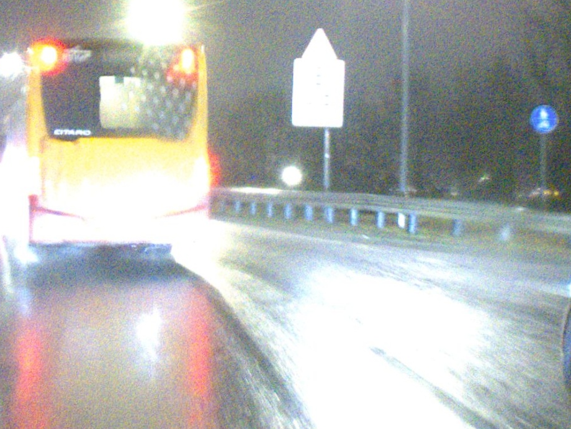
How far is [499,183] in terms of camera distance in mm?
70584

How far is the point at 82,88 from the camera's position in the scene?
515 inches

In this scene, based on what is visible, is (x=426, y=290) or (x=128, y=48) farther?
(x=128, y=48)

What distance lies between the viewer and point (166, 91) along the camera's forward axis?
13.4 meters

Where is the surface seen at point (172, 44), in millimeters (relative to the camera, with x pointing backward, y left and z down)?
(-13294, 1505, -2164)

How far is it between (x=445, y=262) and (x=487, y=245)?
6.18 feet

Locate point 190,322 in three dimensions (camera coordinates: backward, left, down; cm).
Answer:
(-1353, 128, 138)

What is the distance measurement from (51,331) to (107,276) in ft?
3.19

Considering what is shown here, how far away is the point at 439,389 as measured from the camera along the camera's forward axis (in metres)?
6.94

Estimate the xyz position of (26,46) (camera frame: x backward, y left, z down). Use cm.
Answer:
(-1280, 335, -206)

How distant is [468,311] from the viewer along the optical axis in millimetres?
10415

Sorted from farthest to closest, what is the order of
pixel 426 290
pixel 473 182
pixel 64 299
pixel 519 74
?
pixel 473 182 > pixel 519 74 > pixel 64 299 > pixel 426 290

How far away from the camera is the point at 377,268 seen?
46.8 ft

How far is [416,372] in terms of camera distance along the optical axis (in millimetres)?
7511

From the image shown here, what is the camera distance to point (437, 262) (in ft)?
49.6

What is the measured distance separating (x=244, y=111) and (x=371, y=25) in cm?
385

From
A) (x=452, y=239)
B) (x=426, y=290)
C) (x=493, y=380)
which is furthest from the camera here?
(x=452, y=239)

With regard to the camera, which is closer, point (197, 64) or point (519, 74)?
point (197, 64)

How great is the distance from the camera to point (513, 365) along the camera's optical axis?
7697 millimetres

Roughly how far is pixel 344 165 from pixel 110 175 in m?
13.2

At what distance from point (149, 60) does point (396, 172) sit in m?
13.2

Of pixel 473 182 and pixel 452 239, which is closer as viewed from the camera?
pixel 452 239

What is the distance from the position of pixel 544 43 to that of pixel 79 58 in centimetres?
1444
